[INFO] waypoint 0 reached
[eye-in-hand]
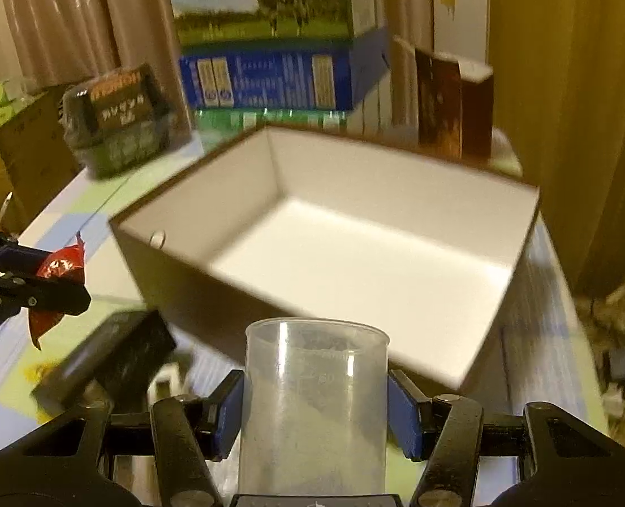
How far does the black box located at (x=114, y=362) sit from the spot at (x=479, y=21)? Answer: approximately 27 inches
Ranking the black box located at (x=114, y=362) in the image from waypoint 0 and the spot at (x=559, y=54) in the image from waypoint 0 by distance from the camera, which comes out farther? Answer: the spot at (x=559, y=54) in the image from waypoint 0
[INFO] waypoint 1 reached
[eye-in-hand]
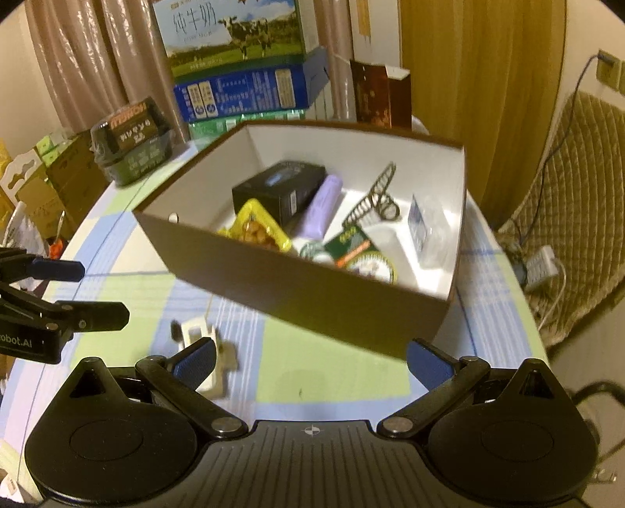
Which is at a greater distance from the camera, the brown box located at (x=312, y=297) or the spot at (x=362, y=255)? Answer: the spot at (x=362, y=255)
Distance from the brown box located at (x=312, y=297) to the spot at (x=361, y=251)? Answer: approximately 4 inches
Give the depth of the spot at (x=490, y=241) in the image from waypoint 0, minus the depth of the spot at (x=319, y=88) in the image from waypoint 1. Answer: -4 inches
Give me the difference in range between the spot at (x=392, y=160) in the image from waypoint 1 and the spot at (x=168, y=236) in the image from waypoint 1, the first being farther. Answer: approximately 3 inches
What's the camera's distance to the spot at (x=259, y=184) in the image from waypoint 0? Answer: approximately 21 inches
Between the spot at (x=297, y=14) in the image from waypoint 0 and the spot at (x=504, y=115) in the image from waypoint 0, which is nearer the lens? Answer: the spot at (x=297, y=14) in the image from waypoint 0
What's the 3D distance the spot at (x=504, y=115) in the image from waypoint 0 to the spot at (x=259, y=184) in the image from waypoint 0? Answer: approximately 17 inches
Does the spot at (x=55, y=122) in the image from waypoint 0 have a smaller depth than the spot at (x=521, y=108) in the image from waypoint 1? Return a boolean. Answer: false
